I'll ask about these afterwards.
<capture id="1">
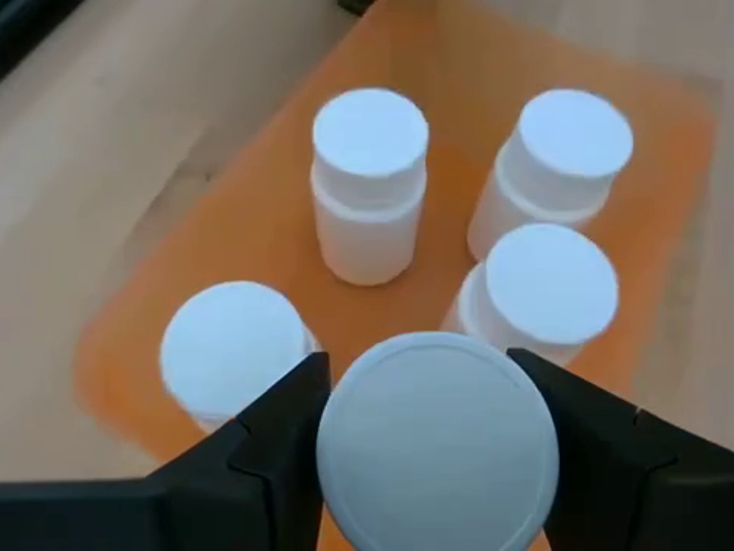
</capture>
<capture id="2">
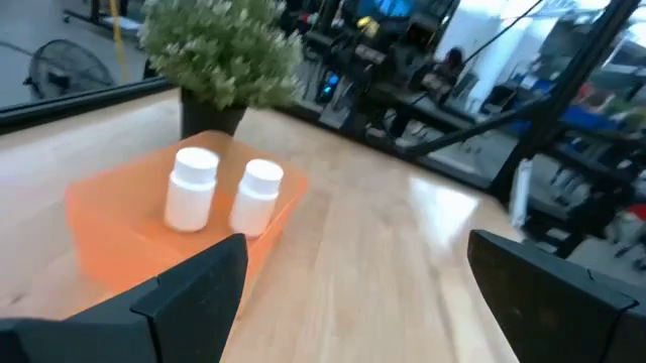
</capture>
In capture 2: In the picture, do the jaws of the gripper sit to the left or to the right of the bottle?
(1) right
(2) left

1

